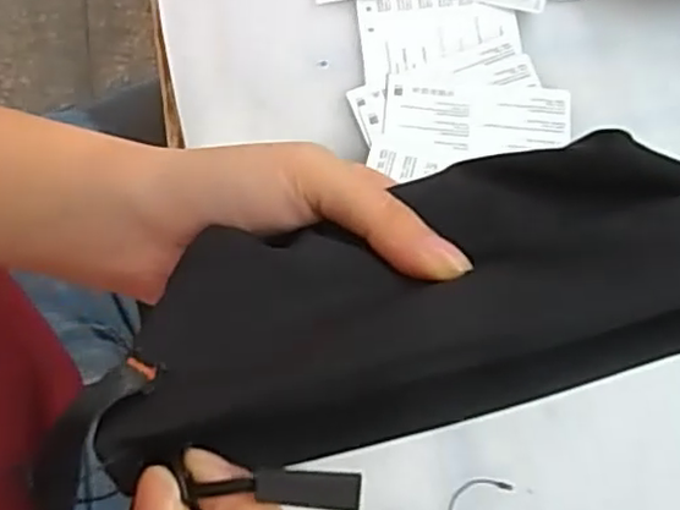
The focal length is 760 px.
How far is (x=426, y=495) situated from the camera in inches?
14.79

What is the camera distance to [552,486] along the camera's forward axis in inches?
14.98

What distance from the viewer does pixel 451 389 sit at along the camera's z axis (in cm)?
20.1

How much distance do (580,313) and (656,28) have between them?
0.941 ft

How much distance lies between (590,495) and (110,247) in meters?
0.256

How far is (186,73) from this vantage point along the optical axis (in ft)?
1.383

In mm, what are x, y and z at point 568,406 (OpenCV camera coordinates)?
(113, 73, 387)

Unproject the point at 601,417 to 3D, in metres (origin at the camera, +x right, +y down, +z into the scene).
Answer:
(0.128, 0.078, 0.386)

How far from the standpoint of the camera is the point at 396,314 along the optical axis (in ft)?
0.711

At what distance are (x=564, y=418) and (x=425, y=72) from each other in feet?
0.637

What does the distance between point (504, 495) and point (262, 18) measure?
0.916 ft

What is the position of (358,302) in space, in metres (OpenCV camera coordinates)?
(0.006, 0.013, 0.220)

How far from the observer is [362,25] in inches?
16.67

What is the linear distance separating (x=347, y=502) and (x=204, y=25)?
31.5 centimetres

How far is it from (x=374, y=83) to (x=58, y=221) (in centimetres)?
20.5

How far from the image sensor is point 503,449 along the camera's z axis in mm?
384

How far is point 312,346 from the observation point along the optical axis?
21.1 cm

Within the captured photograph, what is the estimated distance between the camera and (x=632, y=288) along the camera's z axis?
0.207 meters
